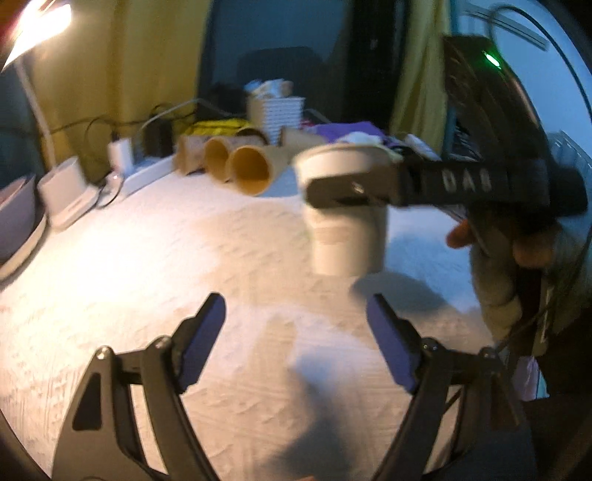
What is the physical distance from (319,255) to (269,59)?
71.7 cm

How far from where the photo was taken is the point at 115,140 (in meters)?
0.264

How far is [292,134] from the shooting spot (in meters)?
0.369

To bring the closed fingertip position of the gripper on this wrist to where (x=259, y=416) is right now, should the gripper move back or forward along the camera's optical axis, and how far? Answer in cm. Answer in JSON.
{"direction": "back", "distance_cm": 2.1}

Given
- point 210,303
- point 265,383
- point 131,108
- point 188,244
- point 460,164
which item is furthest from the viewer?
point 131,108

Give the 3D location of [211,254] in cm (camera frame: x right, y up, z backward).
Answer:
(-8.4, -1.4, -21.8)

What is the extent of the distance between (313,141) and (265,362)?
0.366 meters

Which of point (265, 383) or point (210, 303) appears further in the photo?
point (265, 383)

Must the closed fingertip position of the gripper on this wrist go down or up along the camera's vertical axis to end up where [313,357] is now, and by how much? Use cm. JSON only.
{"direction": "down", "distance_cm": 5.0}

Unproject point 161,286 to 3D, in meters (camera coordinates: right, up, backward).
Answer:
(-0.121, -0.042, -0.178)

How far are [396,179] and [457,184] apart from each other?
2.6 cm

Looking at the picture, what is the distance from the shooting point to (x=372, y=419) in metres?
0.110

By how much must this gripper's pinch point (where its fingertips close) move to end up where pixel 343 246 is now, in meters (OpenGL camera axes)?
(0.030, 0.031, -0.007)

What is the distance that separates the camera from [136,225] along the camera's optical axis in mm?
238

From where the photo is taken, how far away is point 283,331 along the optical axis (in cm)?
16.3

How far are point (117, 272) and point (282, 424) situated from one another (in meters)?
0.205

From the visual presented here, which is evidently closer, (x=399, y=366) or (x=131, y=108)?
(x=399, y=366)

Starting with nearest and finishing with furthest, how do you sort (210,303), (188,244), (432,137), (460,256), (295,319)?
1. (210,303)
2. (295,319)
3. (188,244)
4. (460,256)
5. (432,137)

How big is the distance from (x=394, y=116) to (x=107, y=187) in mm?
1121

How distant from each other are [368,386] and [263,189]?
0.861 ft

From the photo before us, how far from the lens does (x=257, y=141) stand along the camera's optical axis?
351mm

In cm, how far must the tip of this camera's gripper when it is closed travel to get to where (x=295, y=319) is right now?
5.1

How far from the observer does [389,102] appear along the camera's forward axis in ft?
2.872

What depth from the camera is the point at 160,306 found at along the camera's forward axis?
16.2 centimetres

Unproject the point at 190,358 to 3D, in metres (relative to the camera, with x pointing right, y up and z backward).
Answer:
(-0.040, -0.045, -0.071)

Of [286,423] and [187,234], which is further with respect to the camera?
[187,234]

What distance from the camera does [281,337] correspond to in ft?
0.522
